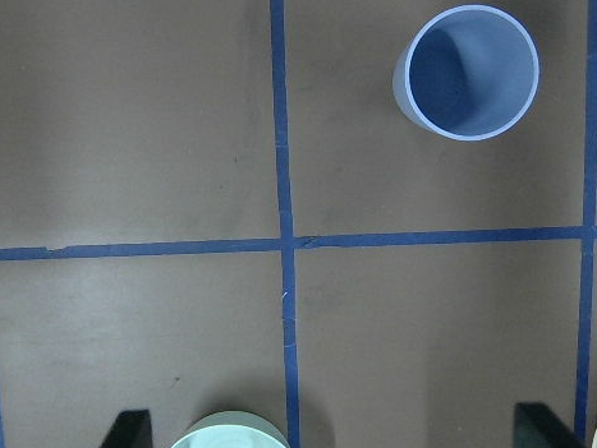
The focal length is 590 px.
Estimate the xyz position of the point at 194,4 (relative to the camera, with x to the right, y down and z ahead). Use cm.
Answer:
(-7.7, -16.3, 43.4)

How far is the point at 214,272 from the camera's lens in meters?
0.470

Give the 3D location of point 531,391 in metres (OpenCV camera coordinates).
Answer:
(0.189, 0.136, 0.492)

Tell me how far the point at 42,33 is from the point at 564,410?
50.7 centimetres

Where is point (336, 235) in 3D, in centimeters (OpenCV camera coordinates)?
(3.0, 0.9, 46.7)

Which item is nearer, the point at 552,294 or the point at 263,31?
the point at 263,31

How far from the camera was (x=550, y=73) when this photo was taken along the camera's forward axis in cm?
44.8

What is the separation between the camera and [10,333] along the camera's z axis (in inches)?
18.76

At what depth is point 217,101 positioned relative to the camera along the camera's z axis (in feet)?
1.465

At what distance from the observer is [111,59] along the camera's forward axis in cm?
44.0

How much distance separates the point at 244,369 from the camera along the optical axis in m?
0.485

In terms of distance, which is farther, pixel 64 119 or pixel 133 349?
pixel 133 349

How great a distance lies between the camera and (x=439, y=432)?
49.7 cm

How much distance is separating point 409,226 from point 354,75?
0.406 feet

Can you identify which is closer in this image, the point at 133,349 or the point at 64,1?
the point at 64,1

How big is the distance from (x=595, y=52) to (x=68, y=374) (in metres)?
0.481

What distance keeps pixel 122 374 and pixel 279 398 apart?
0.129 metres

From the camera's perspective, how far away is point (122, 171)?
0.455 metres

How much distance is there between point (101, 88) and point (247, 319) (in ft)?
0.695

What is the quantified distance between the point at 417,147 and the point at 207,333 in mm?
221

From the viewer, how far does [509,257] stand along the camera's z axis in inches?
18.59
